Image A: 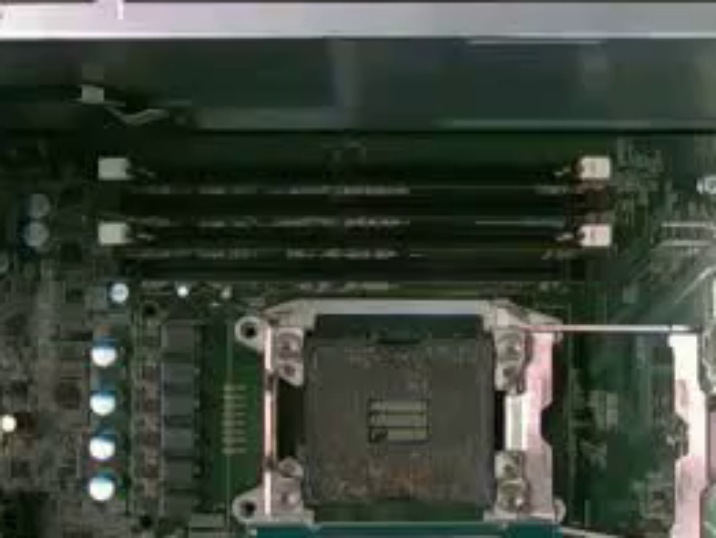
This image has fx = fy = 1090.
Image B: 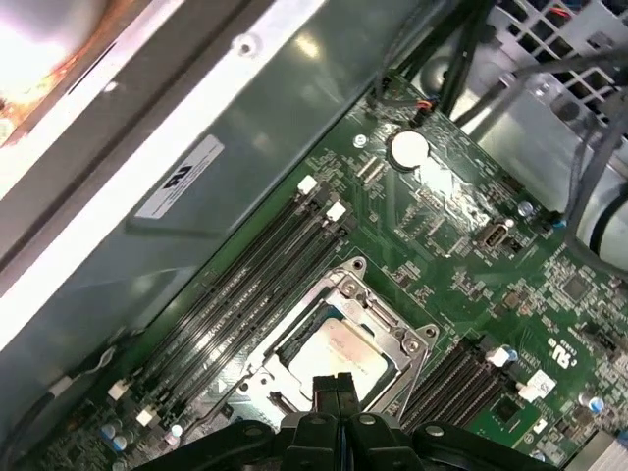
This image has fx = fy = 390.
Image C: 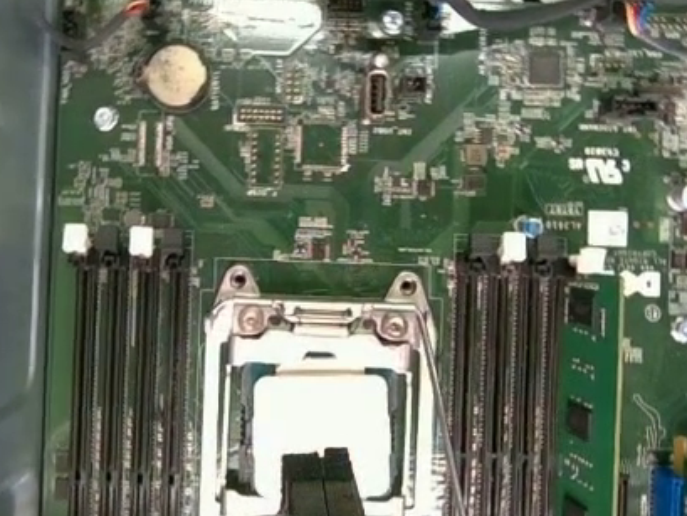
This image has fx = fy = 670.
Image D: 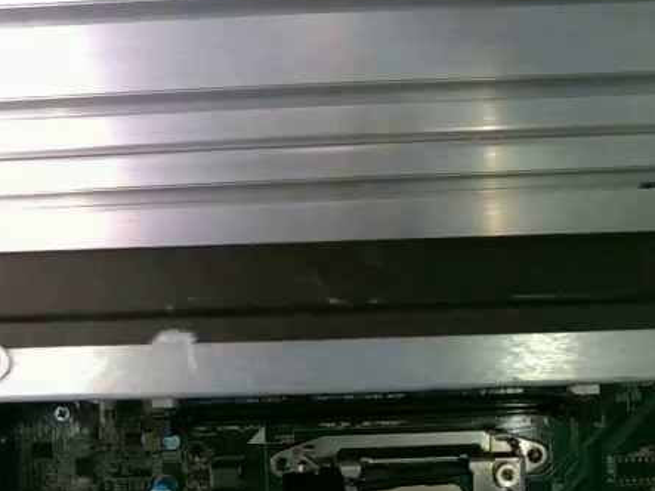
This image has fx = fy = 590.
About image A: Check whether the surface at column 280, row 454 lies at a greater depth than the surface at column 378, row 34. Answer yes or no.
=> yes
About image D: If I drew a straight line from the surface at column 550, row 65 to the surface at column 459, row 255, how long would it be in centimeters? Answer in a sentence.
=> It comes to 22.0 centimetres.
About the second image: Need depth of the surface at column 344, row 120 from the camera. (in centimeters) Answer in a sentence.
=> The depth is 22.0 centimetres.
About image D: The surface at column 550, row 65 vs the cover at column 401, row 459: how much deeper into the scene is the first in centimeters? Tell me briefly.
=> Something like 4.6 centimetres.
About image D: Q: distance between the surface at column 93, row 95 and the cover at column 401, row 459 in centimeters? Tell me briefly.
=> About 19.2 centimetres apart.
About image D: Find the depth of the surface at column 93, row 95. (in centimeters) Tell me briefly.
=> About 24.4 centimetres.
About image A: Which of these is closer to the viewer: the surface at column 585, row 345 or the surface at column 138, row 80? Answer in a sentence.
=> It's the surface at column 138, row 80.
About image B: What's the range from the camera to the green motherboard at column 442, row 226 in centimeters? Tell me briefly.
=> Maybe 21.9 centimetres.
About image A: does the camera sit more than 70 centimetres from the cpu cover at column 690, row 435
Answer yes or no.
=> no
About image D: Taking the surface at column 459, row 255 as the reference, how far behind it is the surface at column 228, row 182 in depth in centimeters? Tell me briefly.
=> Close to 17.8 centimetres.
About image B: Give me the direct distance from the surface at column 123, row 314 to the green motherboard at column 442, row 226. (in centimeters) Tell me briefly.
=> Close to 17.0 centimetres.
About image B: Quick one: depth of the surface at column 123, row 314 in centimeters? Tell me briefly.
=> Approximately 17.7 centimetres.
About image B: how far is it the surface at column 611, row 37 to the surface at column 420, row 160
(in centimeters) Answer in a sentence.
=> It's about 10.2 centimetres.
